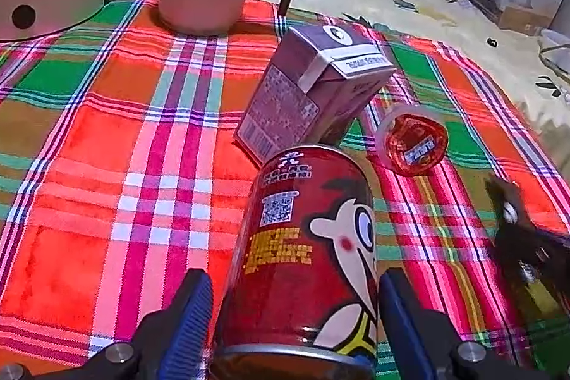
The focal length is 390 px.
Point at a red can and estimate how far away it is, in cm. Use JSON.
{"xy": [297, 318], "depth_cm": 9.3}
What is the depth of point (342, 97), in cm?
16.3
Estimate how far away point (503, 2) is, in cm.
108.0
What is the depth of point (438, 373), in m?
0.073
